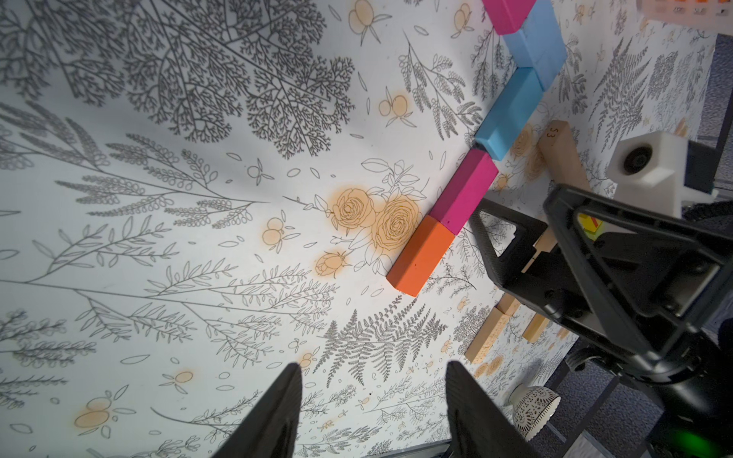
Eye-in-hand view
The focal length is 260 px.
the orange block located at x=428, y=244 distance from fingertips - 12.0 centimetres.
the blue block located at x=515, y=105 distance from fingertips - 19.9 centimetres.
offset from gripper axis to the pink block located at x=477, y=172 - Right: 8.2 centimetres, up: 3.4 centimetres.
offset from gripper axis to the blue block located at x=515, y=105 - Right: 10.9 centimetres, up: 7.7 centimetres.
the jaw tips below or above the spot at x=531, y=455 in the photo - Above.
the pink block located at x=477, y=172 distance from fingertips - 15.8 centimetres.
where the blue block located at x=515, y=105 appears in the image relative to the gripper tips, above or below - Above.
